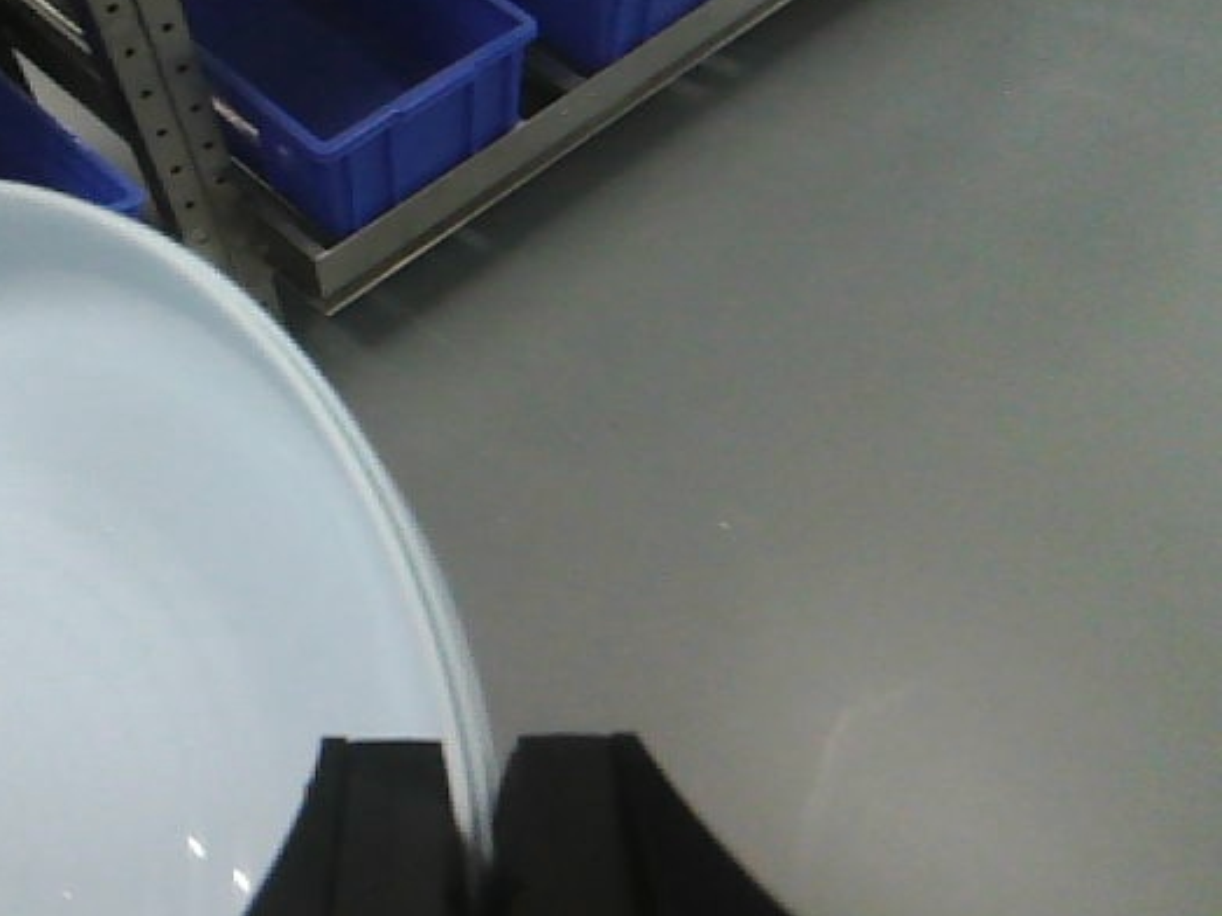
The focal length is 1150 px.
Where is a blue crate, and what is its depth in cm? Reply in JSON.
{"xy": [358, 87], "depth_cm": 170.9}
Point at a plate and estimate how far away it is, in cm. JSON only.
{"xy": [71, 554], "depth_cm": 21.8}
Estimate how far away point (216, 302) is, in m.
0.159
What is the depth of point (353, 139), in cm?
131.0
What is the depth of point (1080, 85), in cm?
188.9
